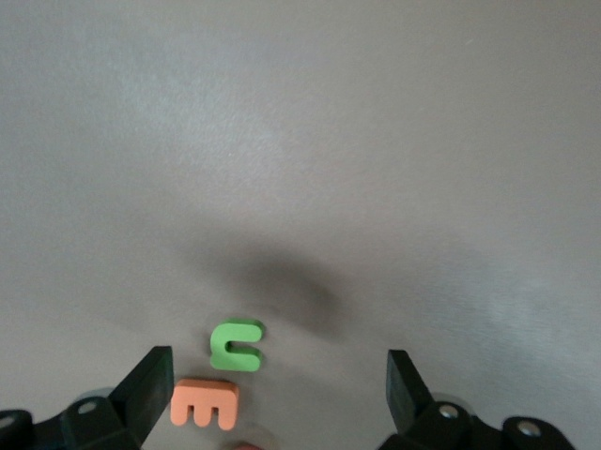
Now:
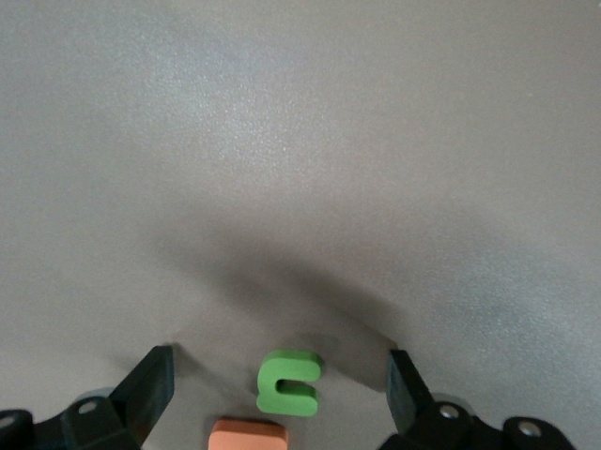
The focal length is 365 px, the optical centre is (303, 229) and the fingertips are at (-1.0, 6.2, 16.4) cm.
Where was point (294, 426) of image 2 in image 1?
[242, 380]
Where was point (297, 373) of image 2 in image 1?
[242, 335]
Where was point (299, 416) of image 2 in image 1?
[244, 371]
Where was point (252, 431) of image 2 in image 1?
[208, 386]
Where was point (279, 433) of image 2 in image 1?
[230, 387]
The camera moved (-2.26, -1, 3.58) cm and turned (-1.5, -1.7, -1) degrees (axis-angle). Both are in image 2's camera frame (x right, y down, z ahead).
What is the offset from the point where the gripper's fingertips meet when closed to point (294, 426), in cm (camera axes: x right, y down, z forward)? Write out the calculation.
Same point in image 1: (242, 380)
Lens distortion: small
With the camera's turn undone = (242, 380) rotated by (1.5, 1.7, 1) degrees = (251, 367)
Parallax in y = 367 - 426 = -59 px
Pixels from centre = 367 - 229 = 138 px
Depth = (focal length * move down - pixels from centre * move ahead) / parallax = (365 * (-1) - 138 * 3.58) / (-59) = (-365 - 494.04) / (-59) = -859.04 / (-59) = 14.6 cm
Right of the camera = (x - centre x) * depth / focal length = (294 - 303) * 14.6 / 365 = -0.4 cm
Down from the camera = (y - centre y) * depth / focal length = (426 - 229) * 14.6 / 365 = 7.9 cm
From the fingertips = (right, down, depth) - fingertips = (-0.4, 7.9, 14.6) - (-1.0, 6.2, 16.4) = (0.6, 1.7, -1.8) cm
If I closed now, would that point be between the fingertips? maybe
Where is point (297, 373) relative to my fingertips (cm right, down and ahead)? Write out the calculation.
Same point in image 1: (242, 335)
Lens distortion: small
With the camera's turn undone = (242, 335) rotated by (1.5, 1.7, 1) degrees = (252, 323)
Parallax in y = 323 - 373 = -50 px
Pixels from centre = 323 - 229 = 94 px
Depth = (focal length * move down - pixels from centre * move ahead) / parallax = (365 * (-1) - 94 * 3.58) / (-50) = (-365 - 336.52) / (-50) = -701.52 / (-50) = 14.0 cm
Right of the camera = (x - centre x) * depth / focal length = (297 - 303) * 14.0 / 365 = -0.2 cm
Down from the camera = (y - centre y) * depth / focal length = (373 - 229) * 14.0 / 365 = 5.5 cm
From the fingertips = (right, down, depth) - fingertips = (-0.2, 5.5, 14.0) - (-1.0, 6.2, 16.4) = (0.8, -0.7, -2.4) cm
If I closed now, would that point be between the fingertips? yes
